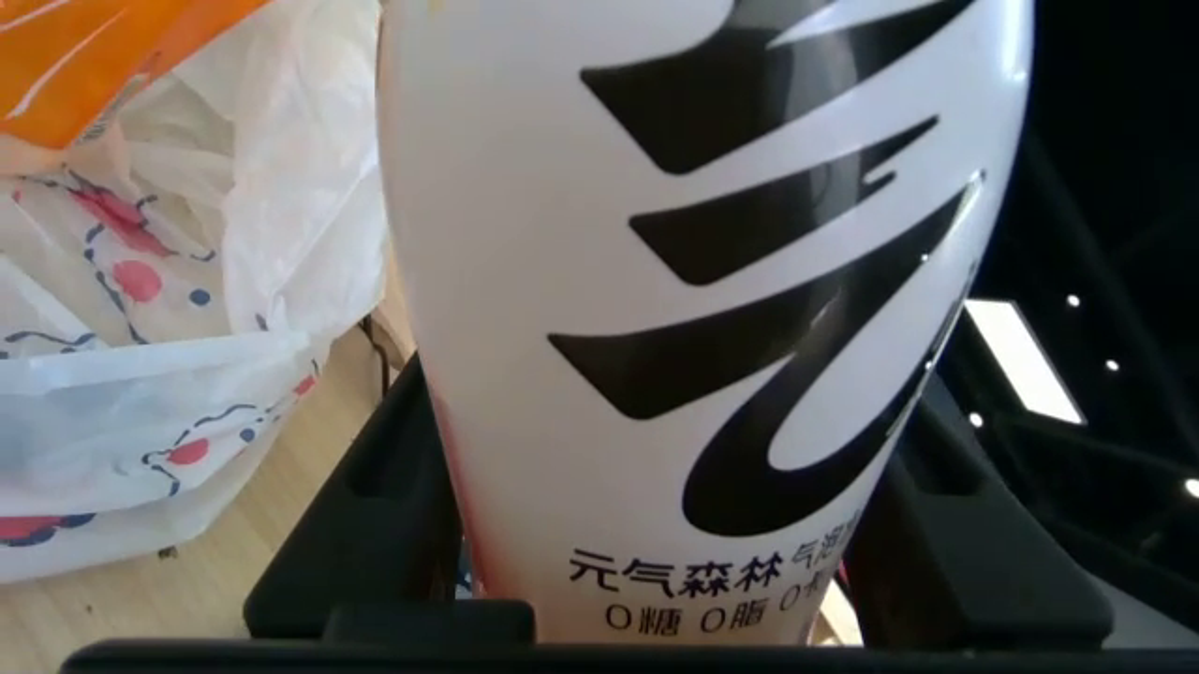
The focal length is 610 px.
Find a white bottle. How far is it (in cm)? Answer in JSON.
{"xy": [710, 279], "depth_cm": 5.4}
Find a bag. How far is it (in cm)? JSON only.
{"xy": [188, 414], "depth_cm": 16.6}
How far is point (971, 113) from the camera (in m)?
0.052
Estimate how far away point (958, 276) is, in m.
0.061
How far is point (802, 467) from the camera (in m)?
0.067
